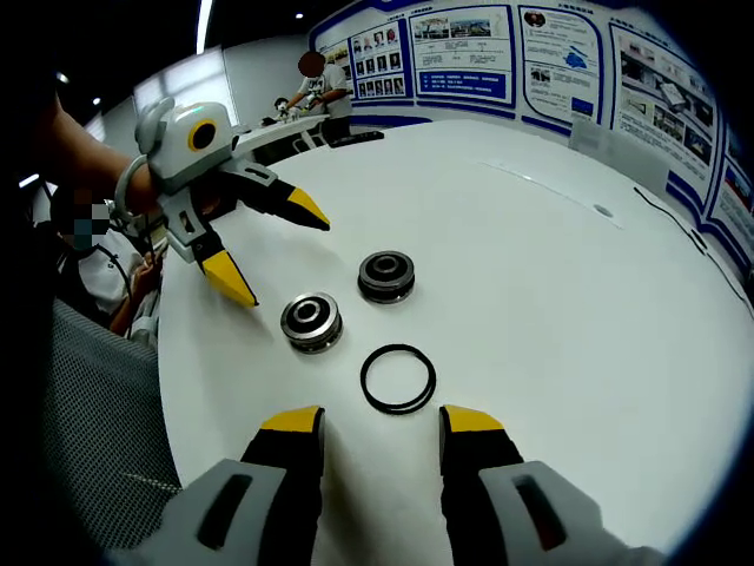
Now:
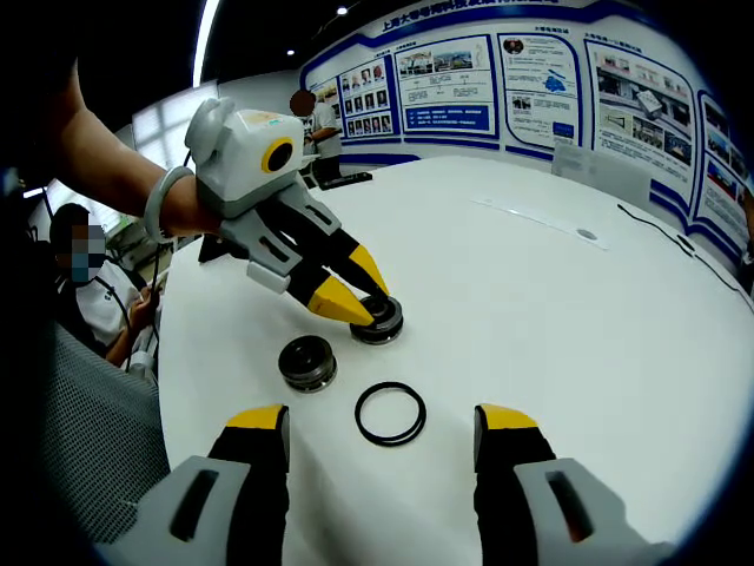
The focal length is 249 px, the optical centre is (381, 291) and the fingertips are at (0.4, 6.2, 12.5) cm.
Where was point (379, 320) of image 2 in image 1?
[389, 277]
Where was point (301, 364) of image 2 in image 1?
[303, 323]
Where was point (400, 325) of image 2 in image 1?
[411, 283]
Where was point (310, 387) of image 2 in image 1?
[314, 347]
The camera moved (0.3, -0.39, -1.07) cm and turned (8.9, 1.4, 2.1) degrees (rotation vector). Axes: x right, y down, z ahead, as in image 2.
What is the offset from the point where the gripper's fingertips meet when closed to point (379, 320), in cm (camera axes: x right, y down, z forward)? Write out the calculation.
In image 1: (389, 277)
Lens distortion: small
Without the rotation = (389, 277) rotated by (-8.9, -1.4, -2.1) degrees = (383, 316)
Disparity in x = 383 - 379 = 4 px, too small to triangulate
Depth by eye: about 19.1 cm
Right of the camera = (x - centre x) * depth / focal length = (379 - 381) * 19.1 / 249 = -0.2 cm
Down from the camera = (y - centre y) * depth / focal length = (320 - 291) * 19.1 / 249 = 2.2 cm
From the fingertips = (right, down, depth) - fingertips = (-0.2, 2.2, 19.1) - (0.4, 6.2, 12.5) = (-0.6, -4.0, 6.6) cm
Between the fingers? no
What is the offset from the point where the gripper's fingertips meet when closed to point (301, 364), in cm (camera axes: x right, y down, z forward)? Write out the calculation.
In image 1: (303, 323)
Lens distortion: small
Without the rotation = (303, 323) rotated by (-8.9, -1.4, -2.1) degrees = (295, 367)
Disparity in x = 295 - 301 = -6 px, too small to triangulate
Depth by eye: about 16.2 cm
Right of the camera: about -5.6 cm
Down from the camera: about 5.1 cm
From the fingertips = (right, down, depth) - fingertips = (-5.6, 5.1, 16.2) - (0.4, 6.2, 12.5) = (-6.0, -1.1, 3.7) cm
Between the fingers? no
